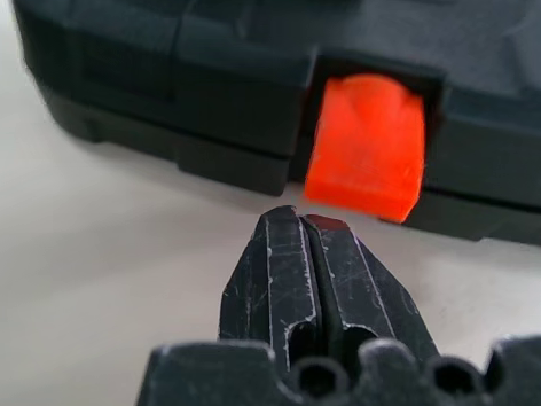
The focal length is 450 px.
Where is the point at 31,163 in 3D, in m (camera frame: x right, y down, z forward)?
(-0.092, -0.015, 0.172)

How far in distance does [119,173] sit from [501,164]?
131mm

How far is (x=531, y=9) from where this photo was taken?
0.147 meters

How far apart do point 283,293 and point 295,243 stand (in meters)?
0.016

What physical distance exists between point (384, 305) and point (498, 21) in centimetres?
11.5

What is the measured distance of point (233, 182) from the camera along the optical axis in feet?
0.534

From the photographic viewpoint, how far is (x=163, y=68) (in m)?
0.129

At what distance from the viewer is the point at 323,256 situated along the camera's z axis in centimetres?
7.9

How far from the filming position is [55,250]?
150mm

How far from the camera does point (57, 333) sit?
134 millimetres

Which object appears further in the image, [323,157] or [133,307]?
[133,307]

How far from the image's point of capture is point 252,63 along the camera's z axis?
0.122m

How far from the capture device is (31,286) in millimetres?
142

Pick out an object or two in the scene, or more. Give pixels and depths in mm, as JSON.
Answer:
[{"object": "latch", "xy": [367, 146], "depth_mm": 113}]

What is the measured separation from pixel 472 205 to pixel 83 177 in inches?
5.43

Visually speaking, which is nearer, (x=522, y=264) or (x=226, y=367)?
(x=226, y=367)

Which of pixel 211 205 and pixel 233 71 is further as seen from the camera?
pixel 211 205

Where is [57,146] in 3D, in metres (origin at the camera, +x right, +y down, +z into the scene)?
(-0.084, -0.023, 0.178)
